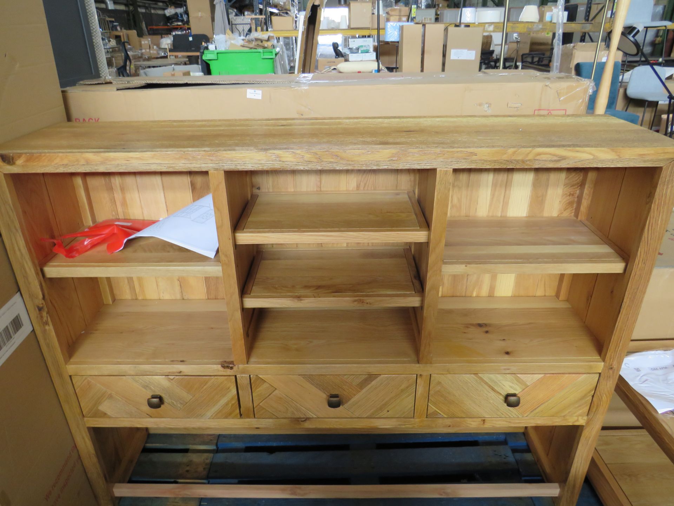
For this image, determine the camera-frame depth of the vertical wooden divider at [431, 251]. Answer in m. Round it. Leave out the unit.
1.24

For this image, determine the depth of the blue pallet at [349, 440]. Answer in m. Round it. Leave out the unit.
1.84

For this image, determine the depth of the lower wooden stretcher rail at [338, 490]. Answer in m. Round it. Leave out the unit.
1.58

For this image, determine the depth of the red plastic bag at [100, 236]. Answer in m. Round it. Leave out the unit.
1.40

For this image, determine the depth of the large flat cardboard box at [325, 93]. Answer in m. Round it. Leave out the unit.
1.40

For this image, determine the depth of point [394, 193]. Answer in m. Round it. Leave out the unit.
1.49

